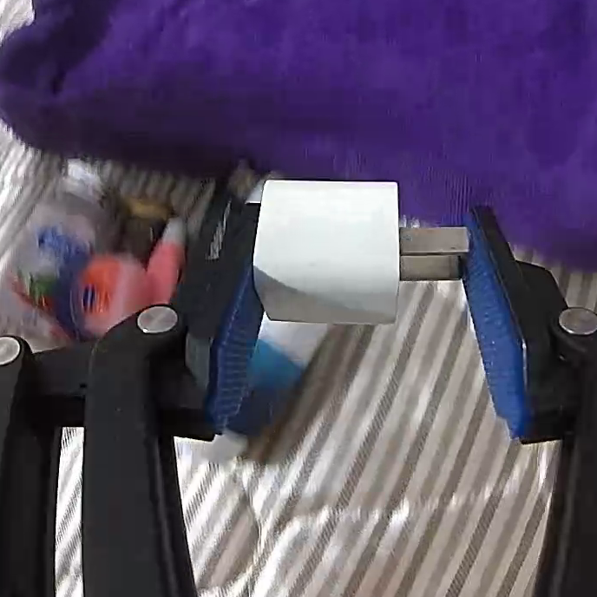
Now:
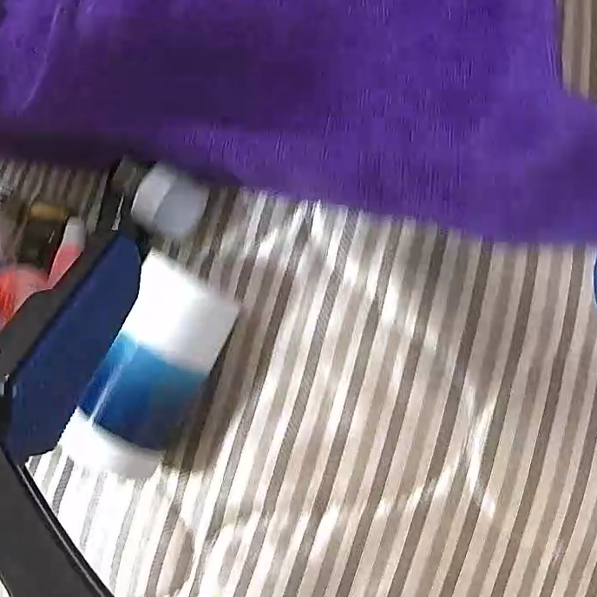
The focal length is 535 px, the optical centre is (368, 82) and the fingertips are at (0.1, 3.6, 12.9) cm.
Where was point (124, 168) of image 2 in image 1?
[239, 175]
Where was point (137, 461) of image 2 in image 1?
[220, 444]
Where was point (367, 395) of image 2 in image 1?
[450, 395]
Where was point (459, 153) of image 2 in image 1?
[546, 182]
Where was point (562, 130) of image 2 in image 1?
out of view
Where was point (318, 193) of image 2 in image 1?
[421, 206]
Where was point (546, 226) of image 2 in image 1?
out of view
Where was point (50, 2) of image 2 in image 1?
[158, 21]
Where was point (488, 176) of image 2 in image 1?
[571, 204]
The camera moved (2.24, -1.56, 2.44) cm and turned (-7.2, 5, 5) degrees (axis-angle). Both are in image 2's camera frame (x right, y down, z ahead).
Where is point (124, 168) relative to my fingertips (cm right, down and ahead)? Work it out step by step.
Same point in image 1: (239, 175)
Lens distortion: too large to triangulate
Estimated depth ≈ 17.9 cm
Right of the camera ≈ -8.9 cm
Down from the camera ≈ 3.1 cm
Offset = (right, down, depth) - fingertips = (-8.9, 3.1, 17.9) - (0.1, 3.6, 12.9) = (-9.0, -0.5, 5.0) cm
Between the fingers? no
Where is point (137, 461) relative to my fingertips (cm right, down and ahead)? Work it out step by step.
Same point in image 1: (220, 444)
Lens distortion: too large to triangulate
Estimated depth ≈ 12.8 cm
Right of the camera ≈ -7.4 cm
Down from the camera ≈ 12.2 cm
Offset = (right, down, depth) - fingertips = (-7.4, 12.2, 12.8) - (0.1, 3.6, 12.9) = (-7.5, 8.6, -0.1) cm
Between the fingers? no
